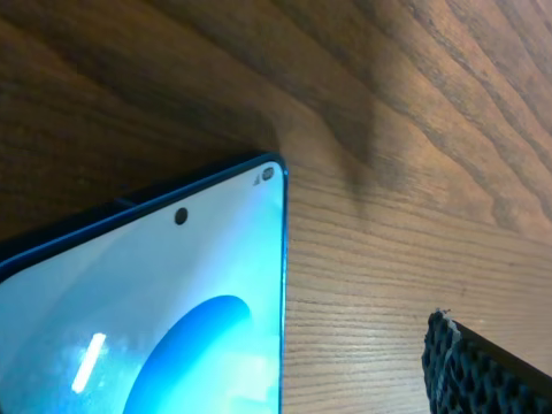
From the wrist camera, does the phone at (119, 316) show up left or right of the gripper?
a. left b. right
a. left
